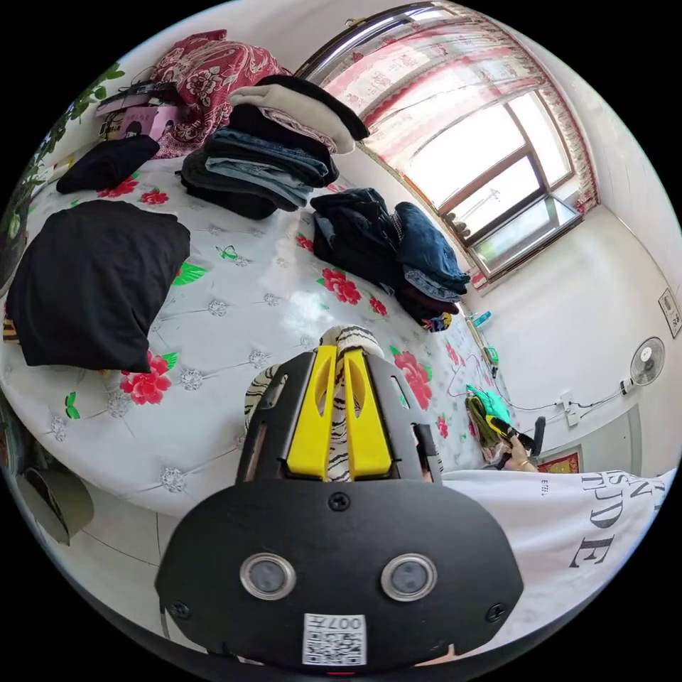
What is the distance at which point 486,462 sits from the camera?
0.77 m

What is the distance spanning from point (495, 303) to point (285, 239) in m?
2.40

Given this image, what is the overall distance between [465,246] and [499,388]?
5.439 ft

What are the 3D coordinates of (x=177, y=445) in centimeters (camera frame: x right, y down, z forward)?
(-23.2, 13.9, 20.0)

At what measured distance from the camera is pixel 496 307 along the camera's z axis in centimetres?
189.6

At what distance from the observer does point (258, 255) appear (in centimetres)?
45.7

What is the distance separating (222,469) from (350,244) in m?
0.68

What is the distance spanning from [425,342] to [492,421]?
52.1 cm

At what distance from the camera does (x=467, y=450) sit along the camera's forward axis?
694 mm

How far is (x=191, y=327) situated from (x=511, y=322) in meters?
2.60

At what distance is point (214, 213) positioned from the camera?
41.7cm

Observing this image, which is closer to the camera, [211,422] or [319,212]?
[211,422]

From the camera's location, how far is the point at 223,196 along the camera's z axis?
0.42 m

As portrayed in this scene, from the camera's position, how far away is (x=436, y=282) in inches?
28.95

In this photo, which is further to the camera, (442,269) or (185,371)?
(442,269)

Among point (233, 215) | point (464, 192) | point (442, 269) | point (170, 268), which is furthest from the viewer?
point (464, 192)

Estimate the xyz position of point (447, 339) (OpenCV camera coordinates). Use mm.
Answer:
(616, -41, 1083)

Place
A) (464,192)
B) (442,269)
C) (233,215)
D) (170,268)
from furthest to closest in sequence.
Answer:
(464,192) > (442,269) > (233,215) > (170,268)

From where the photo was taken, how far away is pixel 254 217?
504 mm

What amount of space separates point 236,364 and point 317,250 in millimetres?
472

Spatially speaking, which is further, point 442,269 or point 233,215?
point 442,269

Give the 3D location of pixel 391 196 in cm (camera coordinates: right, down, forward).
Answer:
(42.9, -133.4, 145.0)

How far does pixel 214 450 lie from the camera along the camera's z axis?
23.1cm
